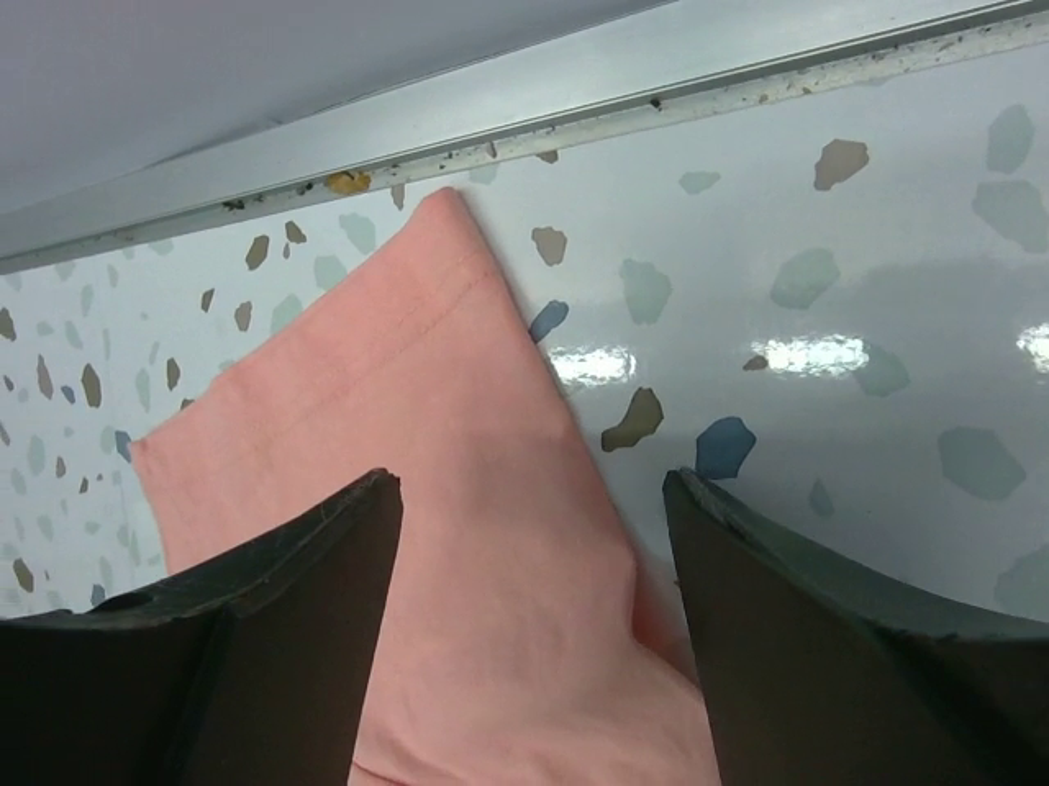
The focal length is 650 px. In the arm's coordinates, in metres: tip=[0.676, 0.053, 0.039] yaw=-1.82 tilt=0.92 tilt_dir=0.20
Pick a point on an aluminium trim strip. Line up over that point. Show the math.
Aluminium trim strip: at (492, 102)
Where the gripper would land: (568, 468)
Offset right in the picture ≈ -0.022 m
Offset up in the picture ≈ 0.095 m
Picture right, in the arm's axes = (cos(yaw), sin(yaw)) = (cos(-1.82), sin(-1.82)) = (-0.247, -0.969)
Picture up, in the arm's axes = (-sin(yaw), cos(yaw)) = (0.969, -0.247)
Move = offset right · picture right + offset up · picture up = -0.022 · (-0.247, -0.969) + 0.095 · (0.969, -0.247) = (0.097, -0.002) m
Target = tip + move = (0.676, 0.053) + (0.097, -0.002) = (0.773, 0.051) m
Length of the move = √(0.097² + (-0.002)²) = 0.097 m
Lined up already (within 0.02 m)? 0.097 ≥ 0.02, so no
